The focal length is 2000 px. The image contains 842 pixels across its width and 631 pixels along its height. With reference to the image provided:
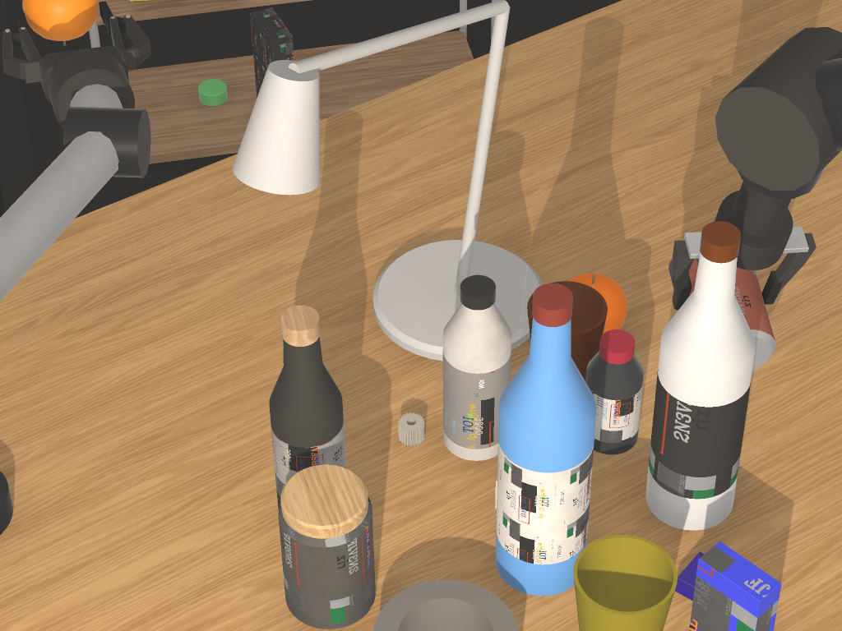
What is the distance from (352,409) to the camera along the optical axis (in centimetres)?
182.5

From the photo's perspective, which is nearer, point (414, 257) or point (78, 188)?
point (78, 188)

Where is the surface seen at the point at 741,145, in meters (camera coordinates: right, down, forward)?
(0.248, -0.131, 1.547)

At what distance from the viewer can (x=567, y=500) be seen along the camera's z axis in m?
1.589

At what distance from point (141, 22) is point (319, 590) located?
7.299 ft

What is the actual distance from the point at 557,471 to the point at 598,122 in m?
0.671

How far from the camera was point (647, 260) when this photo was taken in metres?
1.974

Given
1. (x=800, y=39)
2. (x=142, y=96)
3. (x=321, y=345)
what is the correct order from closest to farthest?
(x=800, y=39), (x=321, y=345), (x=142, y=96)

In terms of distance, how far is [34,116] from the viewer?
3.442 meters

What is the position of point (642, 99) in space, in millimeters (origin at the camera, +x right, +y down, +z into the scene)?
(240, -234, 2168)

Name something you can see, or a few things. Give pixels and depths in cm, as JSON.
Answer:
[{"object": "box", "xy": [733, 594], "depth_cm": 156.3}, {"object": "gear", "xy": [411, 429], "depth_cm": 178.0}]

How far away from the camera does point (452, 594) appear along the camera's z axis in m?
1.603

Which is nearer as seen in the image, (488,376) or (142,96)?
(488,376)

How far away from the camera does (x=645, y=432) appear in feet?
5.906

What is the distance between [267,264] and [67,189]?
0.326 metres

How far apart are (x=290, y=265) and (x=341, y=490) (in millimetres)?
440

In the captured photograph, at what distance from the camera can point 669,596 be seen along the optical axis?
1522 mm

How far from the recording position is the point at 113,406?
1831 mm
